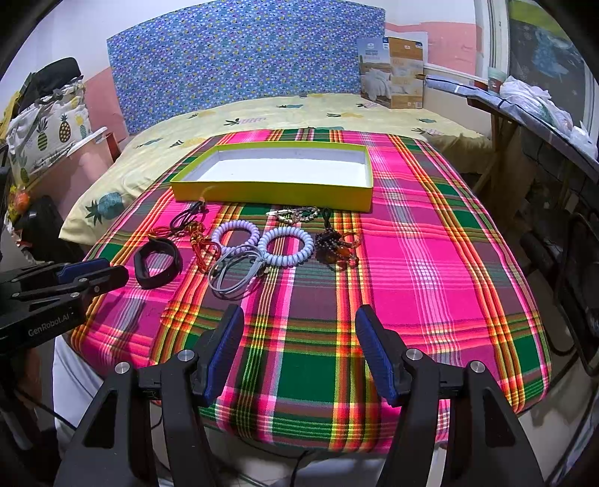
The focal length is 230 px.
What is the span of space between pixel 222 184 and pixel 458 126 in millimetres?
1359

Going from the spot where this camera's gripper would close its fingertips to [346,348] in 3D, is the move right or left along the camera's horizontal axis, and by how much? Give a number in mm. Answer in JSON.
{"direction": "right", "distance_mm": 33}

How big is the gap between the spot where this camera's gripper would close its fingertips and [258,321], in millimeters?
53

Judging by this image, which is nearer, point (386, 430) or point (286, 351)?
point (386, 430)

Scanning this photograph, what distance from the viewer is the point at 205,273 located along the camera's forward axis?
206mm

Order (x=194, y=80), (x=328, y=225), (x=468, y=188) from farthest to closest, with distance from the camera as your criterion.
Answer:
(x=194, y=80) → (x=468, y=188) → (x=328, y=225)

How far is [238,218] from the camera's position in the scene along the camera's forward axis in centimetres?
26.6

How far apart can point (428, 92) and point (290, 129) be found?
1.31 metres

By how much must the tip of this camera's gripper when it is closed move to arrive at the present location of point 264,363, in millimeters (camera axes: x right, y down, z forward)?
(-24, 41, 15)

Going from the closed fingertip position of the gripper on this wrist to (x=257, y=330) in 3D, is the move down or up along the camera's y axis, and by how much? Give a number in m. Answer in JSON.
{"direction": "down", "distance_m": 0.022}

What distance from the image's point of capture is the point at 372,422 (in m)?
0.11

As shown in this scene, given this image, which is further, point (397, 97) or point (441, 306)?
point (397, 97)

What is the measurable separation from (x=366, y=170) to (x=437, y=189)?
0.12m

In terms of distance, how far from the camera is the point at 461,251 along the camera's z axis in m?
0.21

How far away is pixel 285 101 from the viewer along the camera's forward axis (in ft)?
4.06

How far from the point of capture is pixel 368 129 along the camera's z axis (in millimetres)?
755

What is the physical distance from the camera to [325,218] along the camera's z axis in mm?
254

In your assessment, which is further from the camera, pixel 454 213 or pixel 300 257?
pixel 454 213

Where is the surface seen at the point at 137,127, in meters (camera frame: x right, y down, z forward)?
(-1.096, -0.848, 1.121)

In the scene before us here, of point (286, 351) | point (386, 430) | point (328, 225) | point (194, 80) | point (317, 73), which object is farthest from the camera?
point (317, 73)

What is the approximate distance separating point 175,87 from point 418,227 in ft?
5.27

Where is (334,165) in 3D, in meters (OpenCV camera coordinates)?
(0.060, -0.139, 0.352)

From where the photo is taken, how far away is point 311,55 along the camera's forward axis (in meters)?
1.15

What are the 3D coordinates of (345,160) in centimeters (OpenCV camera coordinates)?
(8.0, -15.3, 36.1)

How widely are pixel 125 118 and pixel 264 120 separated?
107.9 centimetres

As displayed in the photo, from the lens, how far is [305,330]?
161mm

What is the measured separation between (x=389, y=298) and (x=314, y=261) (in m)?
0.08
